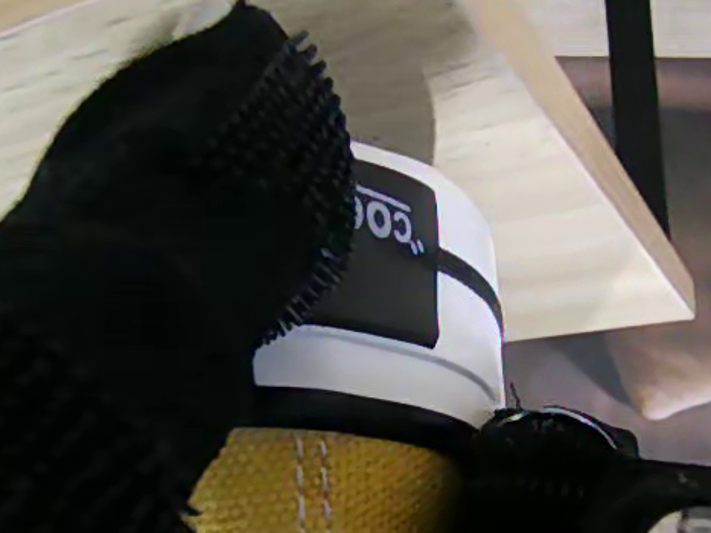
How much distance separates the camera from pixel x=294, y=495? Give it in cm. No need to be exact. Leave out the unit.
10
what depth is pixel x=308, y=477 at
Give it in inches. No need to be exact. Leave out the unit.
4
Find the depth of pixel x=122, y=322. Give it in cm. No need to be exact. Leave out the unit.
7
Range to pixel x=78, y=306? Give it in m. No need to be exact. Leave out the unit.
0.07
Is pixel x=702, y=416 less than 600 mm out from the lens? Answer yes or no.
Yes.
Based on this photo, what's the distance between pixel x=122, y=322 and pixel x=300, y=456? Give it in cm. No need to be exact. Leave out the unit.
4
